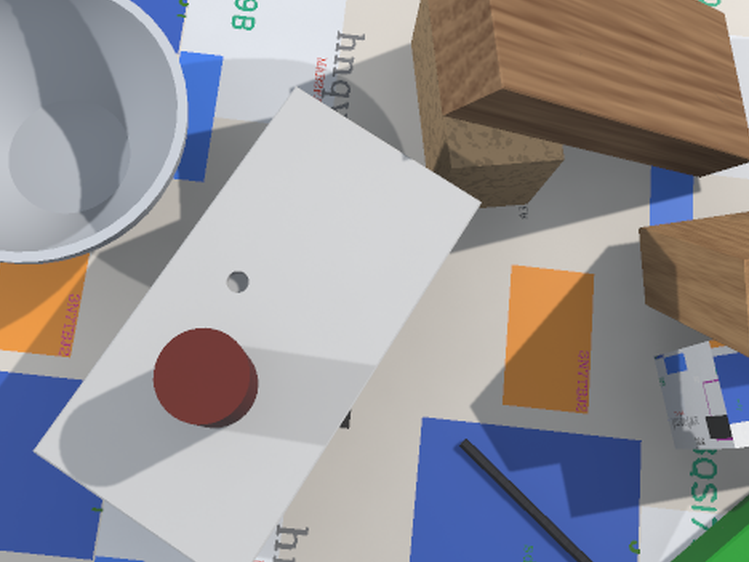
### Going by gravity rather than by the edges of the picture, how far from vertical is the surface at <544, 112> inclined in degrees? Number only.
0

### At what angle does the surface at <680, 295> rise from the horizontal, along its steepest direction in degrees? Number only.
90

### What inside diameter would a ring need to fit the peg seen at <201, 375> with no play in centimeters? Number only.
2.2

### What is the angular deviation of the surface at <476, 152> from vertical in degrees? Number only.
90

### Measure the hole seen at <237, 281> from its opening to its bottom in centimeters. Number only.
0.3

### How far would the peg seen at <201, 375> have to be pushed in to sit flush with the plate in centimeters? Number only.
2.9

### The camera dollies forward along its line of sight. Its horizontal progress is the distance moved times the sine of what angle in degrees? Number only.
11

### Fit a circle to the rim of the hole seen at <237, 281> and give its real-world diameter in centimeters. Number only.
0.6

